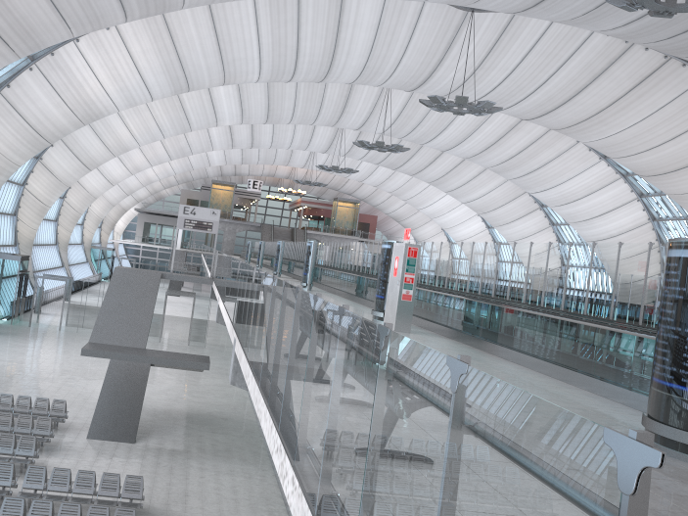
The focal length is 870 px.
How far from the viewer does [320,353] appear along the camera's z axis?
4.85m

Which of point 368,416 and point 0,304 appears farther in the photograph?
point 0,304

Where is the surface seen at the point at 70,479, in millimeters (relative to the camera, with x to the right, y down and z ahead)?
(-6140, 4975, 19338)

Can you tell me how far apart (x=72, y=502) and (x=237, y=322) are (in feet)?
21.6

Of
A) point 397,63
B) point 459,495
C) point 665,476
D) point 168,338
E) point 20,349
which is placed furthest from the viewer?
point 168,338

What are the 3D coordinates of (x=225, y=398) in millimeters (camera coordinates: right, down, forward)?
(-4882, 5799, 35672)

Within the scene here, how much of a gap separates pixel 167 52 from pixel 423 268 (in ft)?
74.9

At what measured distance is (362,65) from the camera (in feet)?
156

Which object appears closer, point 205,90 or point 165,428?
point 165,428

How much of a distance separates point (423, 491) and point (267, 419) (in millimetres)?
4743

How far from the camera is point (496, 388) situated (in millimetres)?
2134

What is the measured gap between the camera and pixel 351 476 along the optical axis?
11.9ft

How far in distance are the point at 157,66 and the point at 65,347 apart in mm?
15262

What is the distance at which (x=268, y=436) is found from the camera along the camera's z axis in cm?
700

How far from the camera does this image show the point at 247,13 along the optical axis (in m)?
42.2

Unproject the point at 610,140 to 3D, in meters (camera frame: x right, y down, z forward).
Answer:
(15.63, -6.93, 51.88)

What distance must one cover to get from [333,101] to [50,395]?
37.7m

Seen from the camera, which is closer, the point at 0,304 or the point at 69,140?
the point at 0,304

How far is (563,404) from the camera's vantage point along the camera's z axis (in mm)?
10013

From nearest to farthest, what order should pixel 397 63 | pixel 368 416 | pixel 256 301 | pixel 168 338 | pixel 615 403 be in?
pixel 368 416 → pixel 256 301 → pixel 615 403 → pixel 397 63 → pixel 168 338

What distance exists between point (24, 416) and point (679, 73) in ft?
119

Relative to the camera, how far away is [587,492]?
1.62 m

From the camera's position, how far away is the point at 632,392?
10.6 metres
